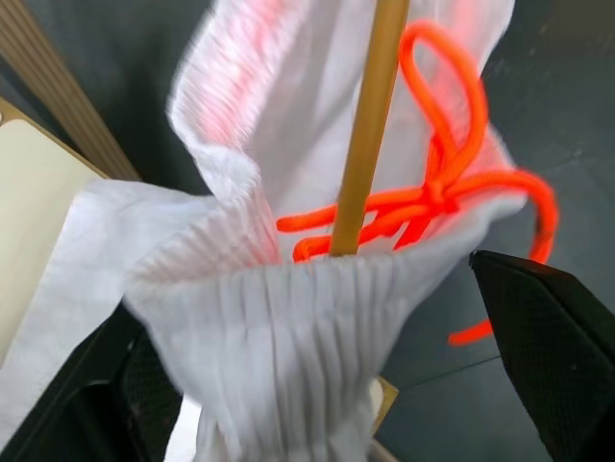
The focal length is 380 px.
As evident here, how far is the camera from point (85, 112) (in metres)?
0.474

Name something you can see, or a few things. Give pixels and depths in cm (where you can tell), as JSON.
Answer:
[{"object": "orange drawstring", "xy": [432, 192]}, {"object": "gathered waistband", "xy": [279, 327], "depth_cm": 6.3}, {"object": "gold wire hanger", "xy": [370, 126]}]

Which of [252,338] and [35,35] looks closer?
[252,338]

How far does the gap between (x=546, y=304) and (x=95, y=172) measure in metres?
0.337

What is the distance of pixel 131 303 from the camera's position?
6.6cm

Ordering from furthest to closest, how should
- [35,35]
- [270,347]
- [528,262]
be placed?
[35,35] → [528,262] → [270,347]

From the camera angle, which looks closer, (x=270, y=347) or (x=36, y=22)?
(x=270, y=347)

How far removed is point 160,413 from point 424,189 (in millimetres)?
79

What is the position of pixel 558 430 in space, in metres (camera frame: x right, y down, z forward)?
(0.048, 0.037, 0.069)

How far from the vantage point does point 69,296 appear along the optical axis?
0.259 meters

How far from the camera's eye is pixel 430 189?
0.099 m

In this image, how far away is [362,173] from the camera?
0.079 m

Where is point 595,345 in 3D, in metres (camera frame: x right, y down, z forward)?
(0.049, 0.019, 0.062)

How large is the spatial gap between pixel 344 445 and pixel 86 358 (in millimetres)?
50

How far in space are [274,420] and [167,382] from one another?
21mm

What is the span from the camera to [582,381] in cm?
6.4

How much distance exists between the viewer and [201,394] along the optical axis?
0.214 ft

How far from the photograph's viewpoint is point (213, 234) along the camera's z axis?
0.236ft
